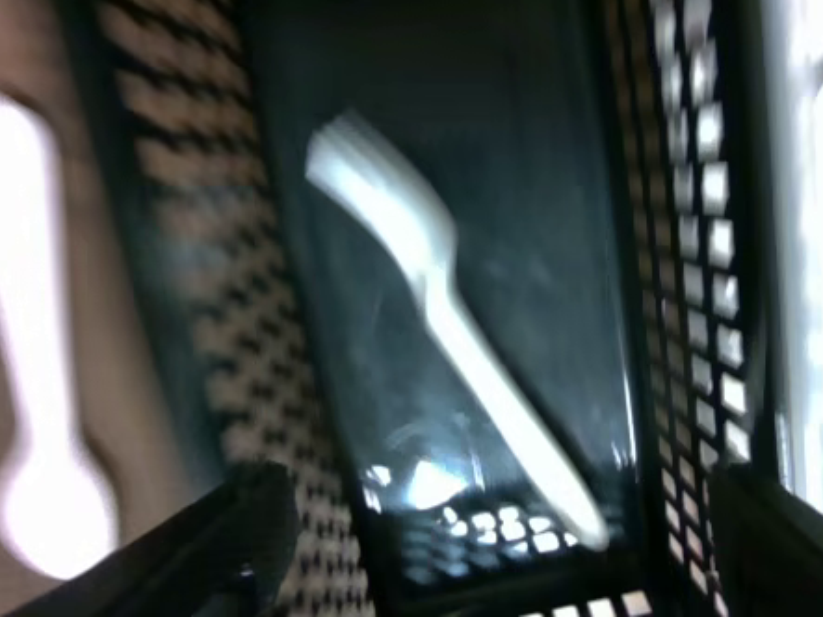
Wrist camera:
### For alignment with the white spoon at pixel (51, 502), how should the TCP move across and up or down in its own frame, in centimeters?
Move the gripper 14.6 cm left and 8.0 cm down.

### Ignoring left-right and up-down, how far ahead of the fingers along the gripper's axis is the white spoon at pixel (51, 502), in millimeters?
74 mm in the pointing direction.

